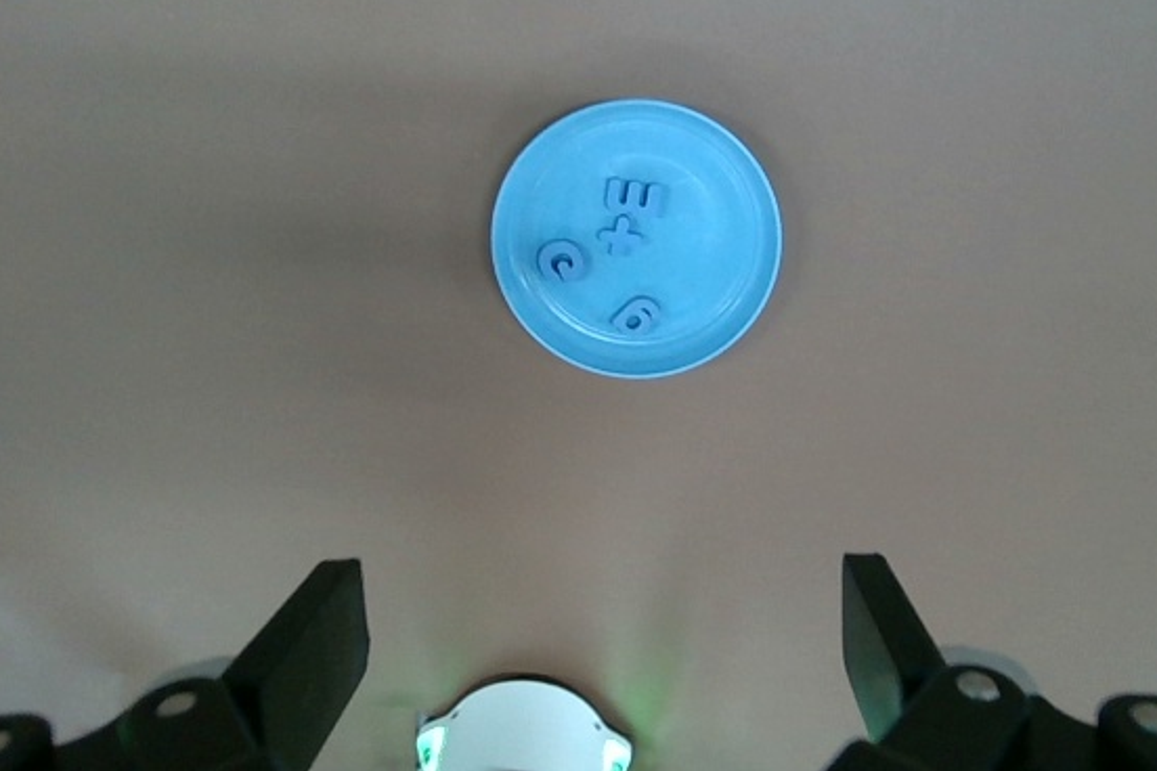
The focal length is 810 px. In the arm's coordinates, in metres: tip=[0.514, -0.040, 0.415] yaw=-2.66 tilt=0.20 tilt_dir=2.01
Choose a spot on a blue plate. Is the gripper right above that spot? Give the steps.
Blue plate: at (636, 210)
Going straight down, the gripper lands at: (639, 178)
Offset right in the image ≈ -0.004 m
Offset up in the image ≈ -0.022 m
Image right, in the arm's axes = (cos(yaw), sin(yaw)) = (cos(-2.66), sin(-2.66)) = (-0.886, -0.463)
Image up, in the arm's axes = (-sin(yaw), cos(yaw)) = (0.463, -0.886)
Move = offset right × image right + offset up × image up = -0.004 × (-0.886, -0.463) + (-0.022) × (0.463, -0.886) = (-0.007, 0.021) m
Target = tip + move = (0.514, -0.040) + (-0.007, 0.021) = (0.507, -0.019) m
Distance to move = √((-0.007)² + 0.021²) = 0.022 m
Lined up (within 0.02 m)? 0.022 ≥ 0.02, so no
